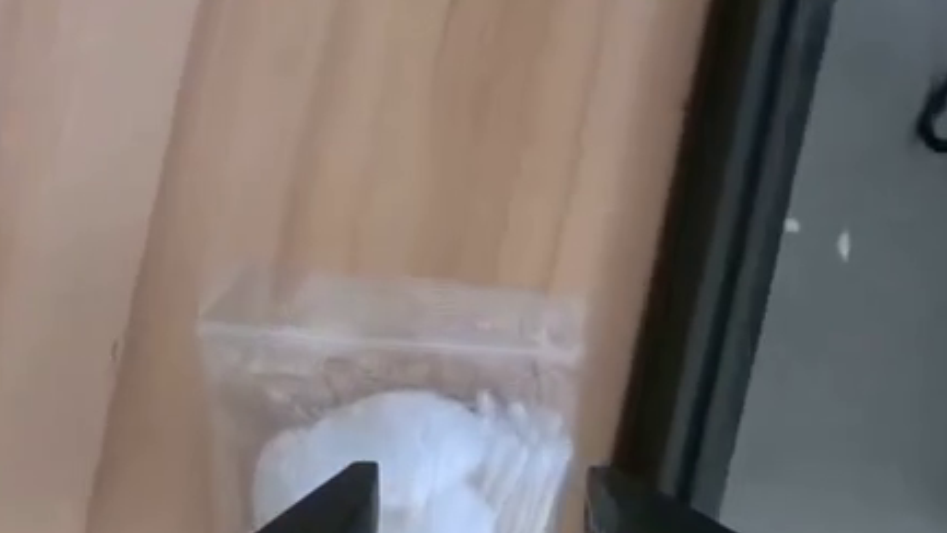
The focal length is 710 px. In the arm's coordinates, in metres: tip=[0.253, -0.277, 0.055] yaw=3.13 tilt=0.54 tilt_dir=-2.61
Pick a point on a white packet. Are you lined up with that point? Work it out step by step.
White packet: pixel (403, 516)
Where the gripper would land: (362, 431)
Offset right in the image ≈ 0.010 m
Offset up in the image ≈ -0.021 m
Image right, in the arm's axes = (cos(yaw), sin(yaw)) = (cos(3.13), sin(3.13)) = (-1.000, 0.012)
Image up, in the arm's axes = (-sin(yaw), cos(yaw)) = (-0.012, -1.000)
Move = offset right × image right + offset up × image up = 0.010 × (-1.000, 0.012) + (-0.021) × (-0.012, -1.000) = (-0.010, 0.021) m
Goal = tip + move = (0.253, -0.277) + (-0.010, 0.021) = (0.243, -0.256) m
Distance to move = √((-0.010)² + 0.021²) = 0.023 m
Lined up (within 0.02 m)? 0.023 ≥ 0.02, so no
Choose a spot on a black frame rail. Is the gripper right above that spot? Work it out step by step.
Black frame rail: pixel (729, 300)
Where the gripper would land: (362, 431)
Offset right in the image ≈ 0.101 m
Offset up in the image ≈ 0.030 m
Image right, in the arm's axes = (cos(yaw), sin(yaw)) = (cos(3.13), sin(3.13)) = (-1.000, 0.012)
Image up, in the arm's axes = (-sin(yaw), cos(yaw)) = (-0.012, -1.000)
Move = offset right × image right + offset up × image up = 0.101 × (-1.000, 0.012) + 0.030 × (-0.012, -1.000) = (-0.101, -0.029) m
Goal = tip + move = (0.253, -0.277) + (-0.101, -0.029) = (0.152, -0.306) m
Distance to move = √((-0.101)² + (-0.029)²) = 0.105 m
Lined up (within 0.02 m)? 0.105 ≥ 0.02, so no
